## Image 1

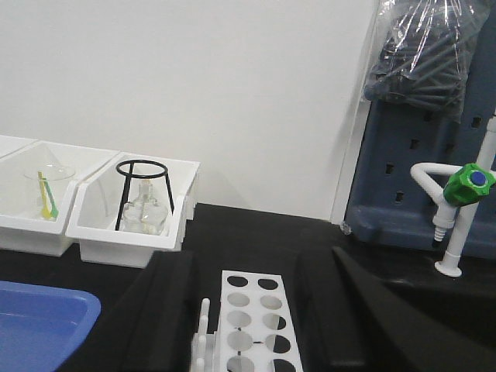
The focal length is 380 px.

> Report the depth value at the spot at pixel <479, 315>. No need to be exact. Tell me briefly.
Approximately 64 centimetres.
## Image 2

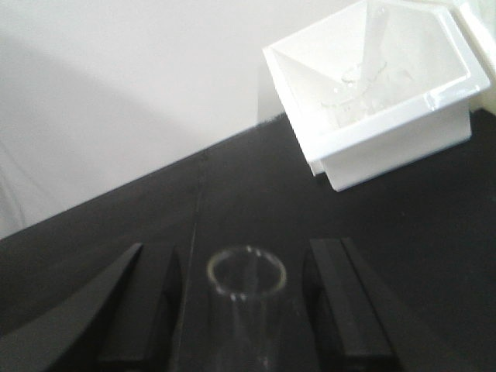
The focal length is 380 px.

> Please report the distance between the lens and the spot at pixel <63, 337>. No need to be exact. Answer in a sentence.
The spot at pixel <63, 337> sits about 7 centimetres away.
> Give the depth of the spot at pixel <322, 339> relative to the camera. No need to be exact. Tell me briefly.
9 centimetres.
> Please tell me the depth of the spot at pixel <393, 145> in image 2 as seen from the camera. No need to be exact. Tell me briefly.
Roughly 34 centimetres.
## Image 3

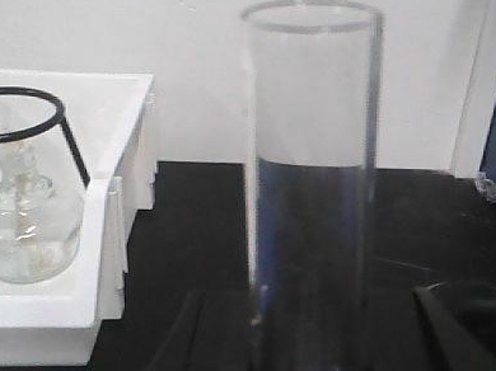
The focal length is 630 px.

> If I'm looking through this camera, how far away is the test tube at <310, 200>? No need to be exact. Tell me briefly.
Approximately 9 centimetres.
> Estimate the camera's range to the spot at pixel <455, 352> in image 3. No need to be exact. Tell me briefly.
Somewhere near 9 centimetres.
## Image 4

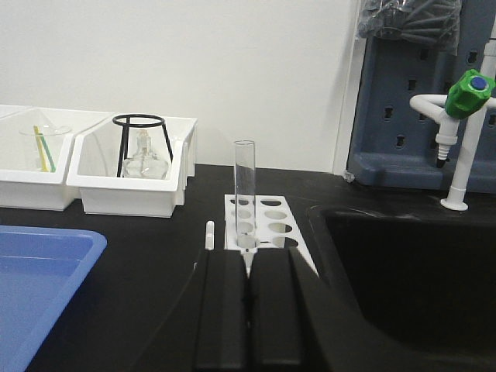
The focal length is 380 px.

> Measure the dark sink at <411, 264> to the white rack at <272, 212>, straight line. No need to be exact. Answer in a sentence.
They're about 34 centimetres apart.
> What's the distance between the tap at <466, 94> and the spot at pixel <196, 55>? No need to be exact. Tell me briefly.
About 49 centimetres, straight-line.
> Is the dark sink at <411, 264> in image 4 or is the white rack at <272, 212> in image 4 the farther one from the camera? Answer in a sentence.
That would be the dark sink.
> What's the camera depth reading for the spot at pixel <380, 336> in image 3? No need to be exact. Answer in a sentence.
The camera is 9 centimetres from the spot at pixel <380, 336> in image 3.
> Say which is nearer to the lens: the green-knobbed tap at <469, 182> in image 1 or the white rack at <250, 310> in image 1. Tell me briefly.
The white rack.
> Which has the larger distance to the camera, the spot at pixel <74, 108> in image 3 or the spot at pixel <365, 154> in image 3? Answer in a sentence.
The spot at pixel <74, 108> in image 3 is the farther one.
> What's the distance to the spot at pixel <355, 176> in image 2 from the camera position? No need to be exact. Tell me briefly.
Around 36 centimetres.
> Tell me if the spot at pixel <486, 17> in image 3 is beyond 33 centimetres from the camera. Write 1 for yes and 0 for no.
1
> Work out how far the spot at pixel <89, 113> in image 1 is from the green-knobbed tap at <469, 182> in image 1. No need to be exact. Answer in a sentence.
My estimate is 68 centimetres.
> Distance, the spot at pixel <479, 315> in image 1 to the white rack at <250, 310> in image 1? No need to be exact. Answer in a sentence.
I'd say 47 centimetres.
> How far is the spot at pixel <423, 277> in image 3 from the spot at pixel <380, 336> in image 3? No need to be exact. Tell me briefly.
About 41 centimetres, straight-line.
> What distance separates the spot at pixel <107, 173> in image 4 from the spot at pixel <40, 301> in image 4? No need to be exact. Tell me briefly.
About 30 centimetres.
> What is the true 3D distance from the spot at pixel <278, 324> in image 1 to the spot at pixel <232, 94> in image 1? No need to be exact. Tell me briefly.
roughly 50 centimetres
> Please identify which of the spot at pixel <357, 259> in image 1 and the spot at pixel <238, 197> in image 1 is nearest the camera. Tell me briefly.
The spot at pixel <357, 259> in image 1, it seems.
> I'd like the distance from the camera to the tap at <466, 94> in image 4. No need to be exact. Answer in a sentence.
It's about 44 centimetres away.
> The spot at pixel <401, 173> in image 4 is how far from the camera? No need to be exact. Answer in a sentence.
I'd say 71 centimetres.
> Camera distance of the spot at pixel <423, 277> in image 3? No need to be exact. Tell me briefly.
Depth: 48 centimetres.
